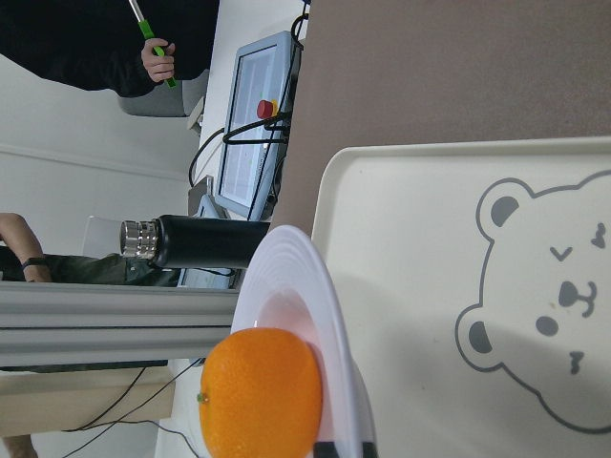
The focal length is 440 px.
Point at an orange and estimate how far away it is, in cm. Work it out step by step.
Pixel: (260, 398)
Edge pixels: (200, 392), (321, 392)
Size in pixels = 321 - 200 = 121 px
Actual size ≈ 4.8 cm
Depth = focal length · actual size / size in pixels = 440 · 4.8 / 121 = 17.5 cm
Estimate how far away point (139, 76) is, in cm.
119.9
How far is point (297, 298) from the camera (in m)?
0.195
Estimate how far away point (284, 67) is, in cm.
66.3
